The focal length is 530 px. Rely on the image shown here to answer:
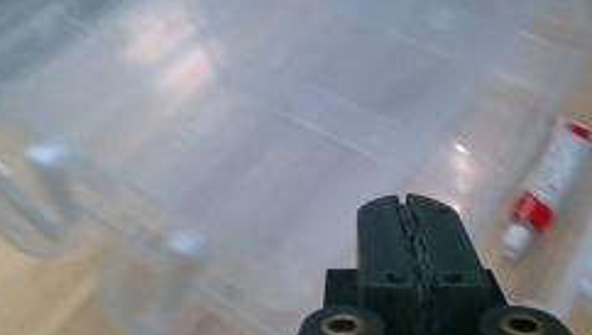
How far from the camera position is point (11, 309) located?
355 mm

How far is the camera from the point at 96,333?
0.335 meters

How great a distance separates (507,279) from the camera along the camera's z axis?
0.306 m

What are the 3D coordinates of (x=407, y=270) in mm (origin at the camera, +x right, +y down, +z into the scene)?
(18, 17, 83)

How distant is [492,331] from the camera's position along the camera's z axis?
0.222 feet

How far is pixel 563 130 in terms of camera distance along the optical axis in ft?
1.162

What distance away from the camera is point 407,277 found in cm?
8.1

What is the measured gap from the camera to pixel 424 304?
0.079m

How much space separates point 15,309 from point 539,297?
0.331 metres

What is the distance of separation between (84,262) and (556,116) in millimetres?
347

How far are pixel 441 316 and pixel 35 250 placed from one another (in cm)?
35.9

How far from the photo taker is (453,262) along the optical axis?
84 mm

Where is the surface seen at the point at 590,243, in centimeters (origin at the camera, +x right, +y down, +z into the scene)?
(13.2, 3.4, 22.3)

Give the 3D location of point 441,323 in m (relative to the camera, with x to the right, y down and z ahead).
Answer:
(0.022, 0.024, 0.078)

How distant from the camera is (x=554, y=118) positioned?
0.368 meters
